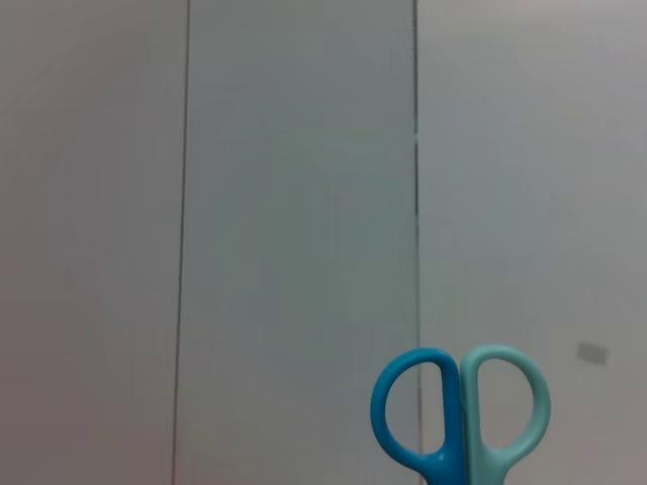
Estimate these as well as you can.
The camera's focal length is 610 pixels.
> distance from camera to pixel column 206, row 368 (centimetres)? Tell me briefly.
The camera is 47.4 centimeters from pixel column 206, row 368.
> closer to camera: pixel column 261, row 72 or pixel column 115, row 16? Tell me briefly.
Pixel column 115, row 16 is closer.
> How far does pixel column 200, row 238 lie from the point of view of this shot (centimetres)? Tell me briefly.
About 48.2 centimeters from the camera.
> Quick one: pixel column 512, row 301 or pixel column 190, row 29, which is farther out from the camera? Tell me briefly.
pixel column 512, row 301
